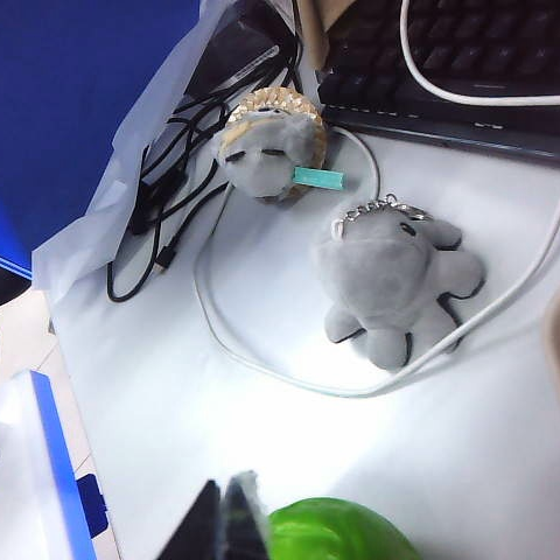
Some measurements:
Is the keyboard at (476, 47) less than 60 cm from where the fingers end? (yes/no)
Yes
